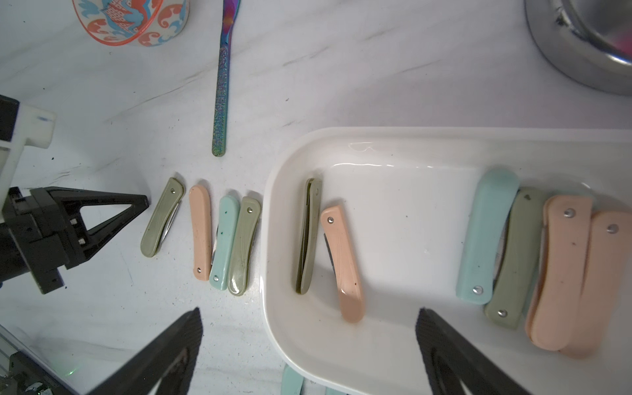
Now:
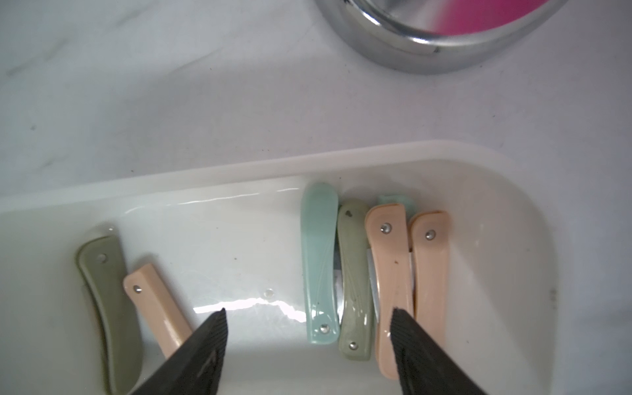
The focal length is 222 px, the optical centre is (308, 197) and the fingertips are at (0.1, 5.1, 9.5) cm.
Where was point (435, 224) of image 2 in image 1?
[620, 220]
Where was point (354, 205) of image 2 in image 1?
[534, 191]
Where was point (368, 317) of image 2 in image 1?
[526, 290]
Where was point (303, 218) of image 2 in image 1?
[480, 194]
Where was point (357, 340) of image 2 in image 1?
[508, 308]
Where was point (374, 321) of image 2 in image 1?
[532, 295]
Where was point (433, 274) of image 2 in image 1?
[609, 265]
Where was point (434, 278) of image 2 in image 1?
[609, 268]
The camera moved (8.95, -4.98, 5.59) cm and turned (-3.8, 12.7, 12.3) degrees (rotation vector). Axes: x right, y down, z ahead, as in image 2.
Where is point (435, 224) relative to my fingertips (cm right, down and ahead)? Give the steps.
Same point in image 1: (620, 220)
Lens distortion: small
Without the rotation = (620, 220) rotated by (3.8, -12.7, -12.3) degrees = (505, 154)
Shift in x = 505 - 435 = 70 px
Pixels from centre = 505 - 308 = 197 px
Depth = (focal length * move right - pixels from centre * move ahead) / shift = (222 * 8.95 - 197 * 5.59) / 70 = (1986.9 - 1101.23) / 70 = 885.67 / 70 = 12.7 cm
Right of the camera = (x - centre x) * depth / focal length = (435 - 308) * 12.7 / 222 = 7.3 cm
Down from the camera = (y - centre y) * depth / focal length = (224 - 197) * 12.7 / 222 = 1.5 cm
Offset = (right, down, depth) - fingertips = (7.3, 1.5, 12.7) - (0.1, 5.1, 9.5) = (7.2, -3.6, 3.2) cm
Between the fingers? no
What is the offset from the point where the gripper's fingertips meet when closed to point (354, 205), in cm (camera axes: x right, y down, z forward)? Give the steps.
Same point in image 1: (534, 191)
Lens distortion: small
Without the rotation = (534, 191) rotated by (3.8, -12.7, -12.3) degrees = (446, 143)
Shift in x = 446 - 354 = 92 px
Pixels from centre = 446 - 308 = 138 px
Depth = (focal length * move right - pixels from centre * move ahead) / shift = (222 * 8.95 - 138 * 5.59) / 92 = (1986.9 - 771.42) / 92 = 1215.48 / 92 = 13.2 cm
Right of the camera = (x - centre x) * depth / focal length = (354 - 308) * 13.2 / 222 = 2.7 cm
Down from the camera = (y - centre y) * depth / focal length = (205 - 197) * 13.2 / 222 = 0.5 cm
Offset = (right, down, depth) - fingertips = (2.7, 0.5, 13.2) - (0.1, 5.1, 9.5) = (2.6, -4.6, 3.7) cm
Between the fingers? no
